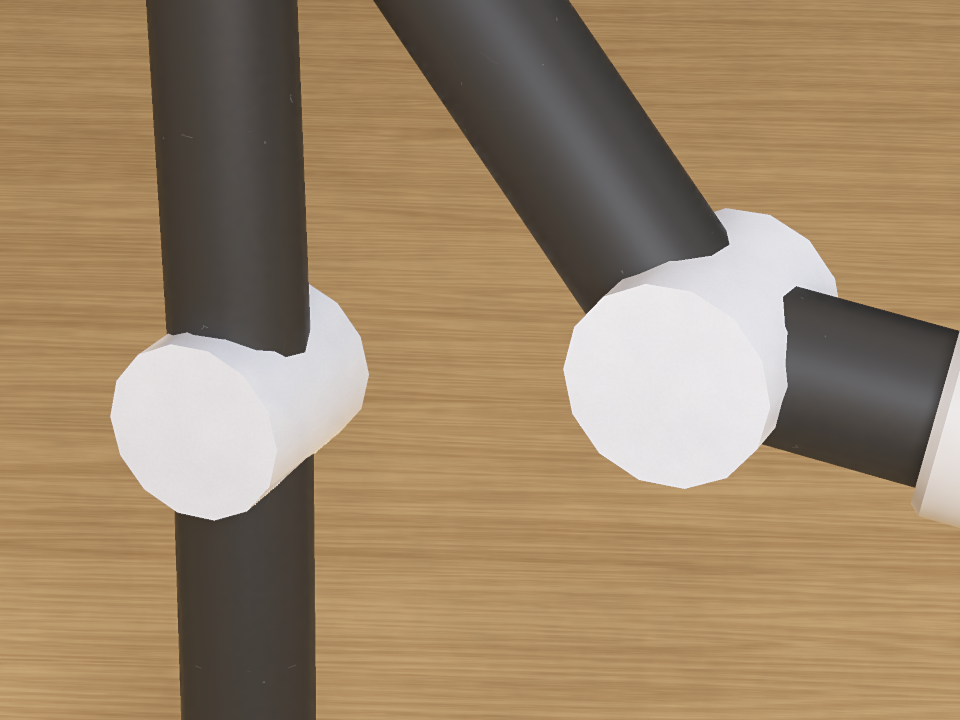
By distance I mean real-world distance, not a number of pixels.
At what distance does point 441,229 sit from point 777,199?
8.38 inches

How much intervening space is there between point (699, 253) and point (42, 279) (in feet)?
2.673

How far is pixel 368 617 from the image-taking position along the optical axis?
120.0cm

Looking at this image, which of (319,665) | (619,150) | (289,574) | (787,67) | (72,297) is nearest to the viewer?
(619,150)

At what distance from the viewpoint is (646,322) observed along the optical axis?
30.75 inches

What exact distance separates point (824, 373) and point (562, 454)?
57.3 centimetres

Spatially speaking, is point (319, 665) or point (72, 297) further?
point (72, 297)

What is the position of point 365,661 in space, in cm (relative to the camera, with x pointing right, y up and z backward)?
(-4.8, -12.7, -116.5)

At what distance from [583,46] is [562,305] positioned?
722 mm

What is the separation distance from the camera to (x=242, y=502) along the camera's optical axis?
912 millimetres

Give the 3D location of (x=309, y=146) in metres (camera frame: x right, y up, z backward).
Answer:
(-0.109, 0.136, -1.762)

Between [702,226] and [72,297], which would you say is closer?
[702,226]

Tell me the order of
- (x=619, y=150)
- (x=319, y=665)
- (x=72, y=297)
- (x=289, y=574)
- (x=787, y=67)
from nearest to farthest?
(x=619, y=150) < (x=289, y=574) < (x=319, y=665) < (x=72, y=297) < (x=787, y=67)

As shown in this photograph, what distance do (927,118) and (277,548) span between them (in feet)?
3.252

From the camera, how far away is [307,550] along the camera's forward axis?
3.122ft

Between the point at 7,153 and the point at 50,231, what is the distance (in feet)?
0.467

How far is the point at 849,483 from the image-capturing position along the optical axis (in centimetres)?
132.8

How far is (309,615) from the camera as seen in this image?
96.4 cm

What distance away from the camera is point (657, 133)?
814 mm

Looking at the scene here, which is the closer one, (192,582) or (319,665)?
(192,582)

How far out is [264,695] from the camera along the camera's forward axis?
3.148ft

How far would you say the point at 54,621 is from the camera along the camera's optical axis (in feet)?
3.912

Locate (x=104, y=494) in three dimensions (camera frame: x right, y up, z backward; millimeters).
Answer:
(-177, -64, -1305)
